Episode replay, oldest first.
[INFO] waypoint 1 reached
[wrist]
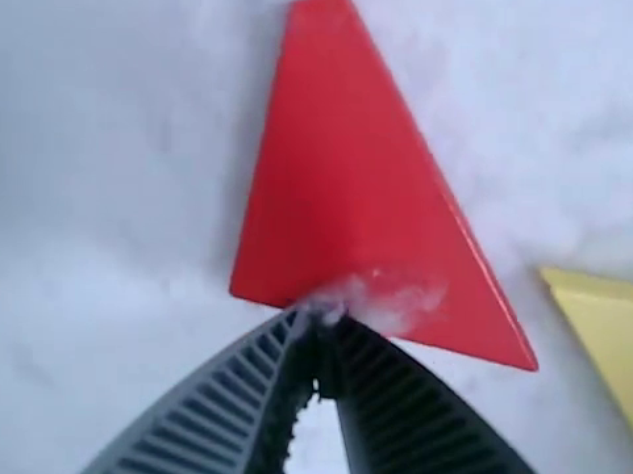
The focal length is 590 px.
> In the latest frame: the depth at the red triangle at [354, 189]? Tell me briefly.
4.5 inches, roughly.
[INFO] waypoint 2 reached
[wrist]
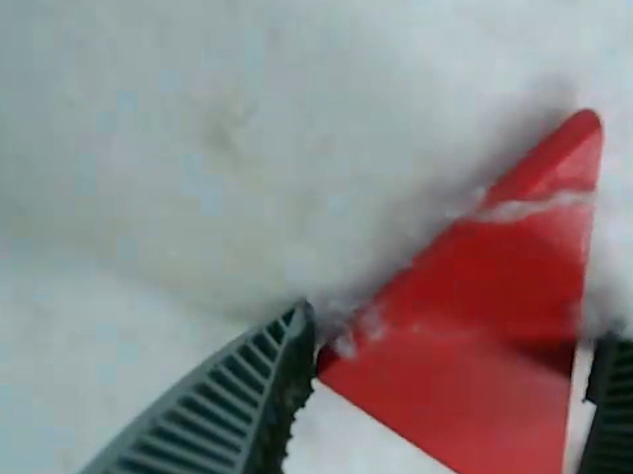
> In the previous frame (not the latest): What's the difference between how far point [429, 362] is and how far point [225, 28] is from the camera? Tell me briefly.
1.2 inches.
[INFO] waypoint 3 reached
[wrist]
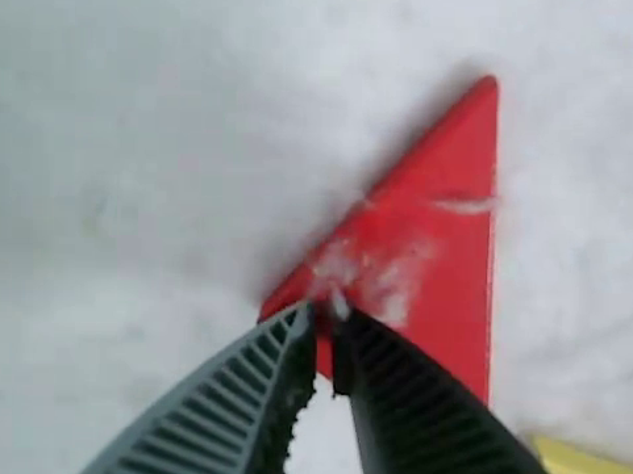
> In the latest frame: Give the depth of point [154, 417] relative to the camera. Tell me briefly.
Its depth is about 3.7 inches.
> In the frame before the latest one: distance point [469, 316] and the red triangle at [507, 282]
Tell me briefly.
Somewhere around 0.4 inches.
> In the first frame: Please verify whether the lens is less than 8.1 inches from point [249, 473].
Yes.
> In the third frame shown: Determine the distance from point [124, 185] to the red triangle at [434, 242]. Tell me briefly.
Straight line: 2.4 inches.
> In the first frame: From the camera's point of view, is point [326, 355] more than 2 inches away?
Yes.
